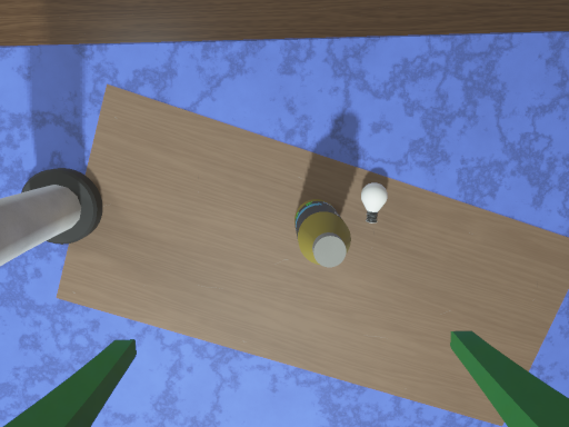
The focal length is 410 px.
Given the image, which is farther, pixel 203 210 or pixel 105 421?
pixel 105 421

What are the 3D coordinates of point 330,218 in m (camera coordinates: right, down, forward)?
(0.046, 0.005, 0.412)

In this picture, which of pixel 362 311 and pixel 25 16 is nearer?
pixel 362 311

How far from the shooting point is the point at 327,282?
1.743 feet

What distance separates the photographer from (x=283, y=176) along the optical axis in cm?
50.3

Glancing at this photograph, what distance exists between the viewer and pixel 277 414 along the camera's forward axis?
0.568 m

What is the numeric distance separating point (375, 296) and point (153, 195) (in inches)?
12.06

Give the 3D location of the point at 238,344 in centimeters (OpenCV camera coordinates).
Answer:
(-6.1, 17.2, 54.5)

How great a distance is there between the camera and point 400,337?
1.798ft

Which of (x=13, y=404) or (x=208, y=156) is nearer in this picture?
(x=208, y=156)

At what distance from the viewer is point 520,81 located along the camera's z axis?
48.8 cm

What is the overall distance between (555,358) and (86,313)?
0.624 m

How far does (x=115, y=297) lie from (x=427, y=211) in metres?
0.409

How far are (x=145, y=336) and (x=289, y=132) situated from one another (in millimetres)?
321

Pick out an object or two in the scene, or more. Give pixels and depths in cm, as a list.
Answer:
- bulb (373,200): 48.1 cm
- bottle (321,232): 39.6 cm

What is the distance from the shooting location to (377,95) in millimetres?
488

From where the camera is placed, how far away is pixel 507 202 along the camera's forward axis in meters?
0.516

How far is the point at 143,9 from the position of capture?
1.319 m
